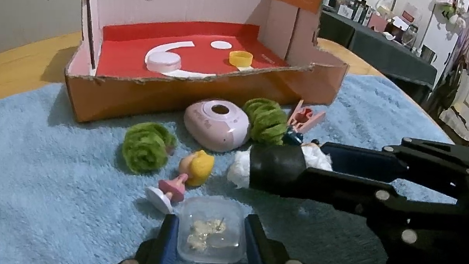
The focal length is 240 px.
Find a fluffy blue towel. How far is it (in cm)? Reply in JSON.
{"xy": [16, 202], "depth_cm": 12.0}
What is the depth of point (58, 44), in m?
0.331
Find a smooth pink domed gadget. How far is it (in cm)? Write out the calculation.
Position in the image: (217, 124)
Opposite edges: (185, 126), (249, 126)
Span in the image = 249 - 185 = 64 px
Actual span ≈ 4.8 cm
Depth = focal length · actual span / span in the image = 240 · 4.8 / 64 = 18.0 cm
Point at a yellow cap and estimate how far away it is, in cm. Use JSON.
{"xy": [241, 58], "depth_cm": 28.1}
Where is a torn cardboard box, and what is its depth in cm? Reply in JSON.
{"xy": [195, 94], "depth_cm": 18.3}
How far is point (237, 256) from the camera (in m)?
0.110
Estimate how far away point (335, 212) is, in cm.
15.2
